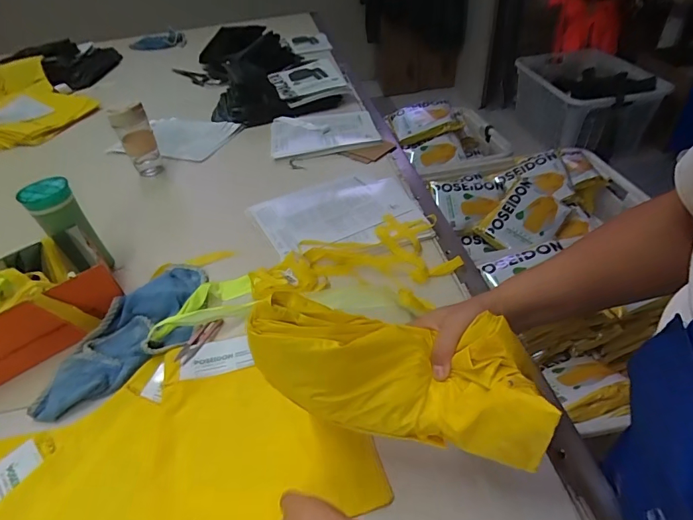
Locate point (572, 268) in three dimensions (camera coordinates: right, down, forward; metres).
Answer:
(0.229, 0.009, 0.421)

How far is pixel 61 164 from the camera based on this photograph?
1.378m

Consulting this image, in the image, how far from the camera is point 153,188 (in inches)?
42.33

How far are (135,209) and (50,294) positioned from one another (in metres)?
0.595

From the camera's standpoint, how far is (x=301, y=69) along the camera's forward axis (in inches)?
65.34

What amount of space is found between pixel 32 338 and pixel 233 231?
62.1 cm

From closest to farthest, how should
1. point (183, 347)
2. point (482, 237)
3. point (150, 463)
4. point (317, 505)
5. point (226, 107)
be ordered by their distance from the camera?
point (317, 505)
point (150, 463)
point (183, 347)
point (226, 107)
point (482, 237)

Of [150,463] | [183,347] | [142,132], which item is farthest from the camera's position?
[142,132]

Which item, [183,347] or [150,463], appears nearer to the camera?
[150,463]

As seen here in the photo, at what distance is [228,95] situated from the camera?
1.259 m

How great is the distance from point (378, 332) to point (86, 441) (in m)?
0.421

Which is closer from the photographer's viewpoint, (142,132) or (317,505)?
(317,505)

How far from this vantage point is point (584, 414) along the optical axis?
1.076m

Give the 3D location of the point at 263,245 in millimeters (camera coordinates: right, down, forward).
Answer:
(-168, -29, 836)

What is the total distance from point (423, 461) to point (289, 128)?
1.058 metres

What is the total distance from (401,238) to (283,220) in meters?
0.265

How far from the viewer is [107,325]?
2.161 feet

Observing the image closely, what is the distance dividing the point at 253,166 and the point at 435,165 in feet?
4.311

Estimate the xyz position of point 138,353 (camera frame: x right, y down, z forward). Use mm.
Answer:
(-307, 139, 613)

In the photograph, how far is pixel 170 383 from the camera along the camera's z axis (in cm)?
58.6

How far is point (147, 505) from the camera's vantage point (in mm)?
469

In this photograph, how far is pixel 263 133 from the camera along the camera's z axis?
4.288 ft

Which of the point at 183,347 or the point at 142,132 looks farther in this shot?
the point at 142,132
